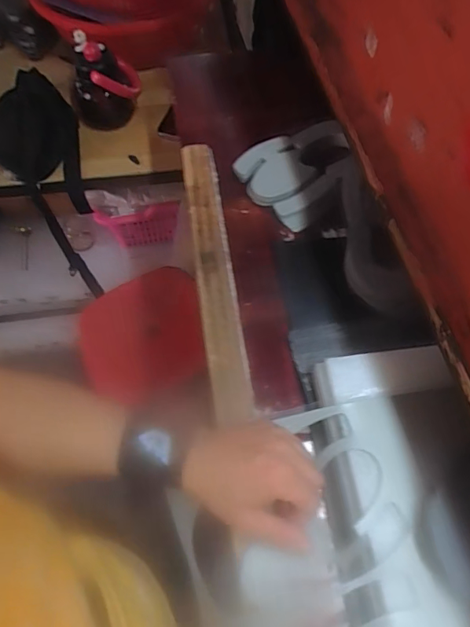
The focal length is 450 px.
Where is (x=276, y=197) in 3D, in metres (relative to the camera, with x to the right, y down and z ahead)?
(0.048, -0.136, 0.531)

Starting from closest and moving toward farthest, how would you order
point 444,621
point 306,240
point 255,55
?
point 444,621 → point 306,240 → point 255,55

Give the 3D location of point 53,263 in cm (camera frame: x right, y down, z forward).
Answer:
(-51.8, -14.3, 129.8)

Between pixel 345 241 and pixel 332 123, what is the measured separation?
0.588 feet

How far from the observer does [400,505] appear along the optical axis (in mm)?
341

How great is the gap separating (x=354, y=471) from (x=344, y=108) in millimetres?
341

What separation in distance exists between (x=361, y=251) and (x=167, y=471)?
0.301 meters

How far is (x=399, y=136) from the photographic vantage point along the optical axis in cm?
38.3

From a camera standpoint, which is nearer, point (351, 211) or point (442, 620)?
point (442, 620)

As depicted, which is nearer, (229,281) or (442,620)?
(442,620)

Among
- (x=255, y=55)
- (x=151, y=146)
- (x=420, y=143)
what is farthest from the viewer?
(x=151, y=146)

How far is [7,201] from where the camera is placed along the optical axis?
125.2 centimetres

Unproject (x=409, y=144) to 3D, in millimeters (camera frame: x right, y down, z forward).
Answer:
(142, -136, 367)

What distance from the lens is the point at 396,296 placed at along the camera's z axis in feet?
1.465

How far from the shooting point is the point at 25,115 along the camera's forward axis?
94.4 cm

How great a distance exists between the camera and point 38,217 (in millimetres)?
1301

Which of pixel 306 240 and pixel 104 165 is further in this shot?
pixel 104 165

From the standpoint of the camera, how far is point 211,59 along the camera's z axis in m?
0.734

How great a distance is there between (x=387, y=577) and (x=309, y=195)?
388 mm

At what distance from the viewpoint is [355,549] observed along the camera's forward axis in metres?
0.330

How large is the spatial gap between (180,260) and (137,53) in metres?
0.533

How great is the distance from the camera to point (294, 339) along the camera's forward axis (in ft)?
1.476

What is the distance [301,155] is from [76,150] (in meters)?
0.593
